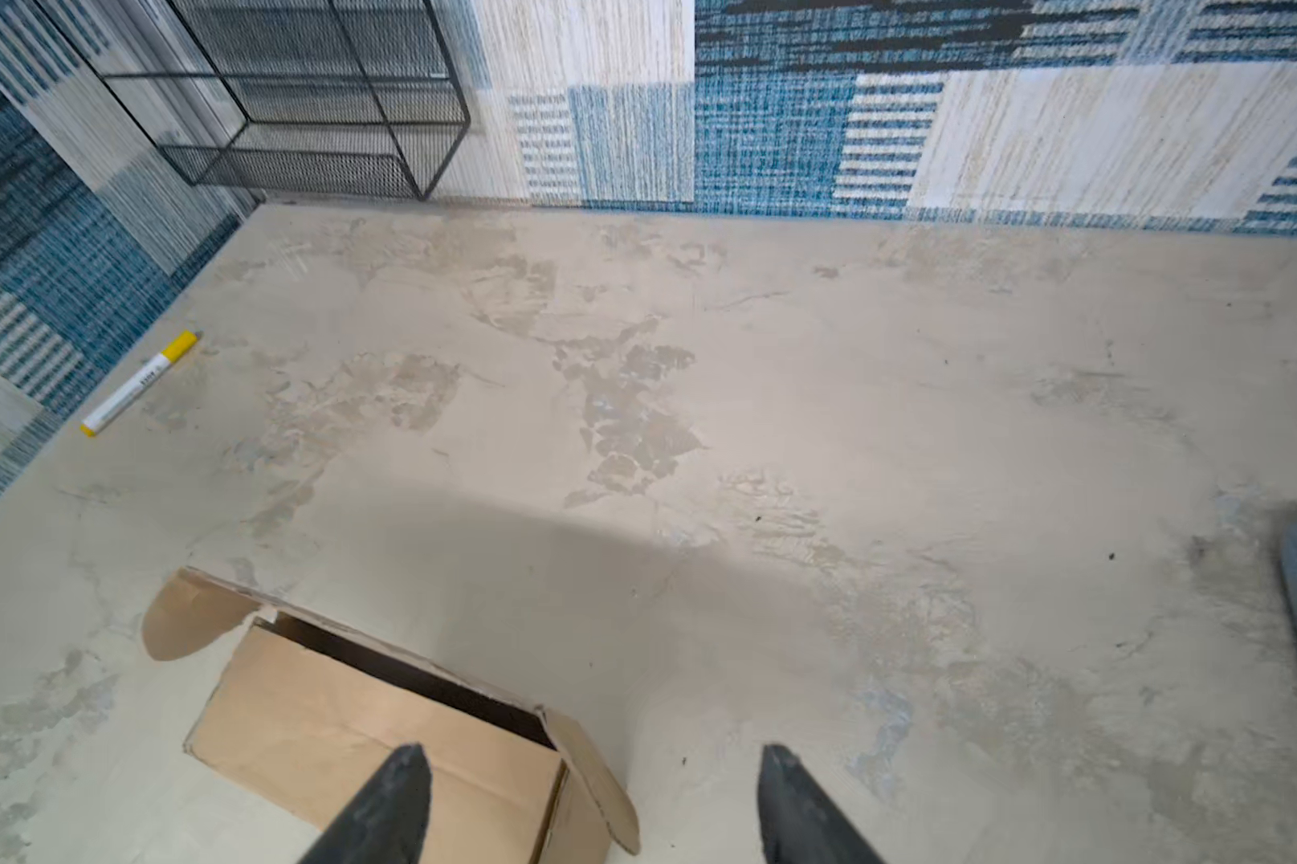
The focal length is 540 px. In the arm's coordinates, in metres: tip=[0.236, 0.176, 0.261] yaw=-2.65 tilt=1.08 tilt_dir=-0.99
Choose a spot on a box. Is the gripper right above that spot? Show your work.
Box: pixel (322, 697)
Going straight down, the gripper lands at: (662, 847)
Error right in the image ≈ -0.121 m
Error up in the image ≈ 0.042 m
Image right, in the arm's axes = (cos(yaw), sin(yaw)) = (cos(-2.65), sin(-2.65)) = (-0.882, -0.472)
Image up, in the arm's axes = (-sin(yaw), cos(yaw)) = (0.472, -0.882)
Move = error right × image right + error up × image up = -0.121 × (-0.882, -0.472) + 0.042 × (0.472, -0.882) = (0.127, 0.020) m
Goal = tip + move = (0.236, 0.176) + (0.127, 0.020) = (0.363, 0.196) m
Length of the move = √(0.127² + 0.020²) = 0.129 m
Lined up (within 0.02 m)? 0.129 ≥ 0.02, so no
